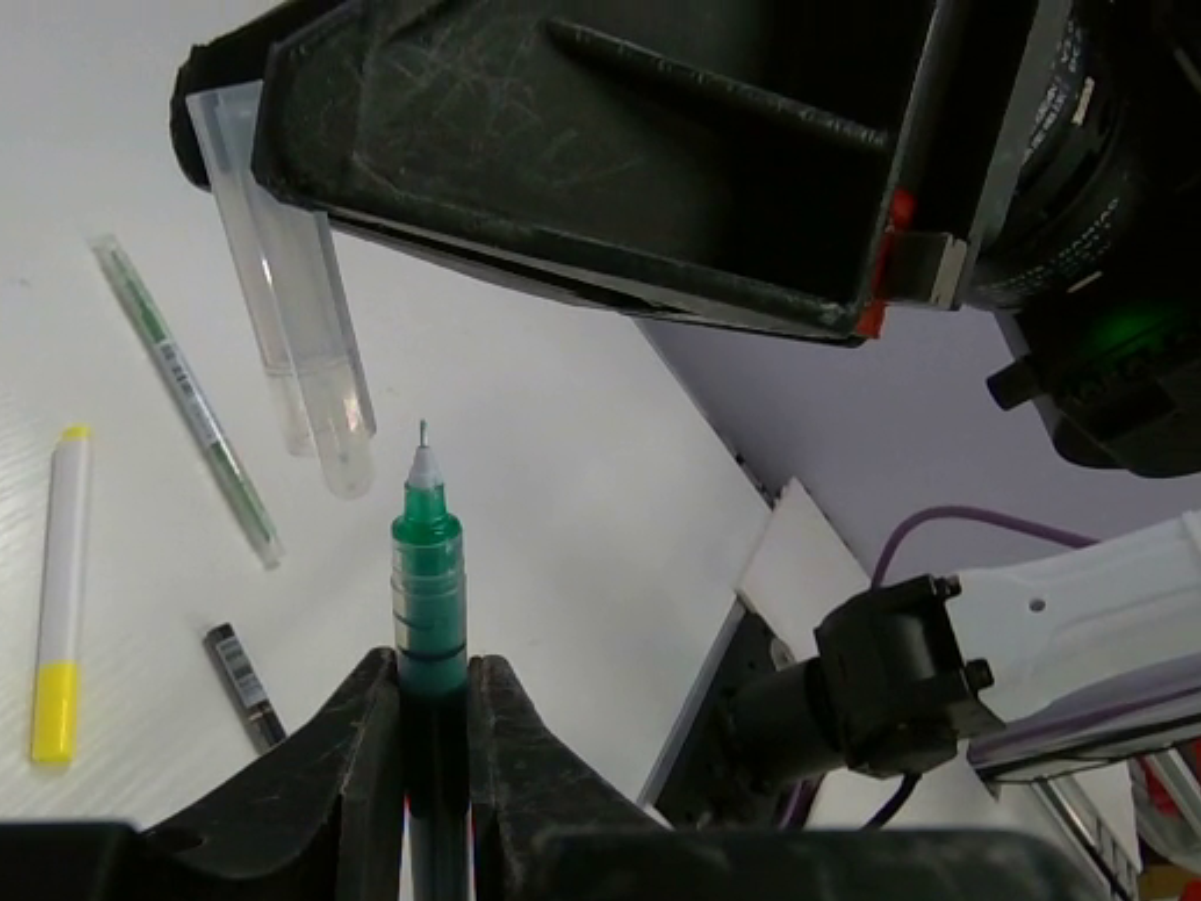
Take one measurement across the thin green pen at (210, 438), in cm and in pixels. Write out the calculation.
True size ≈ 15.6 cm
Edges: (102, 238), (277, 560)
Size in the image = √((277 − 102)² + (560 − 238)²) = 366 px
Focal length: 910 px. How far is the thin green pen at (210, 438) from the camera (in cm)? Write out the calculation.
Depth = focal length × true size / size in the image = 910 × 15.6 / 366 = 38.8 cm
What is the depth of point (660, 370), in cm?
68.3
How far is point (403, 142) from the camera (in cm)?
8.9
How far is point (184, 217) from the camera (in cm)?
41.7
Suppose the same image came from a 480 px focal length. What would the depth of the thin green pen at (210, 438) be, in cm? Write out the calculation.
Depth = focal length × true size / size in the image = 480 × 15.6 / 366 = 20.5 cm
